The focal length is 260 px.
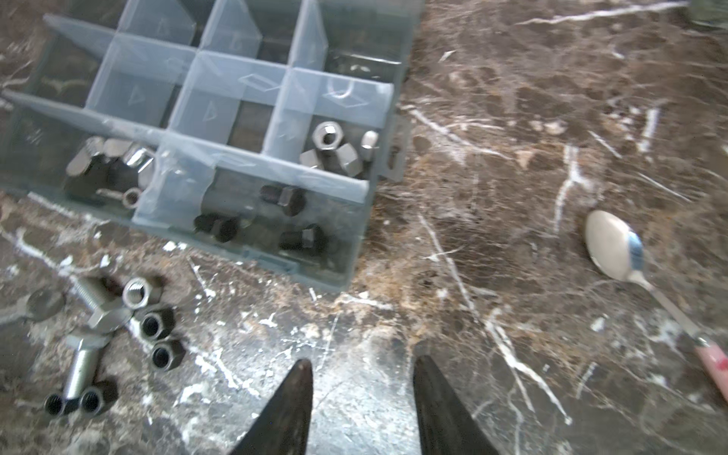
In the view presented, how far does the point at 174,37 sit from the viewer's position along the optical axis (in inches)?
9.44

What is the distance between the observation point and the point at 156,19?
0.221 metres

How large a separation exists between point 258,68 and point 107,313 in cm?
21.3

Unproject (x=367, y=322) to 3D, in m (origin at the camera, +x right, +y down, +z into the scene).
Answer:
(0.003, 0.072, 0.202)

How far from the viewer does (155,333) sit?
0.697 feet

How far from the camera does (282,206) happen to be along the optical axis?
7.83 inches

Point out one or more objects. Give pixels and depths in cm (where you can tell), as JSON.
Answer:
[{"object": "organizer box", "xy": [256, 252]}, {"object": "loose screws", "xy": [84, 366], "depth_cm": 20.5}, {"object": "marble", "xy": [512, 197], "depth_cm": 20.7}]

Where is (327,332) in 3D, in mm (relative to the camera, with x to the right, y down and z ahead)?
(-29, 80, 204)

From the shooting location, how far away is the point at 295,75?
0.182 metres

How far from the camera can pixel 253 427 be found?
6.3cm

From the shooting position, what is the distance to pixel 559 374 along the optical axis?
18.5 cm

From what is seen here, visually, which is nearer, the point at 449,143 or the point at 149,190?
the point at 149,190

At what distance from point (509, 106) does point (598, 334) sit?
7.04 inches

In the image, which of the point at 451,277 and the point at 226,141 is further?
the point at 226,141

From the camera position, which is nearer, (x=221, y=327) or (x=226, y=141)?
(x=221, y=327)

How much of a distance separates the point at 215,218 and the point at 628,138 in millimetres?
344

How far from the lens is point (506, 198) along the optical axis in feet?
0.681

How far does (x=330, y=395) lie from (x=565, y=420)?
0.554 ft
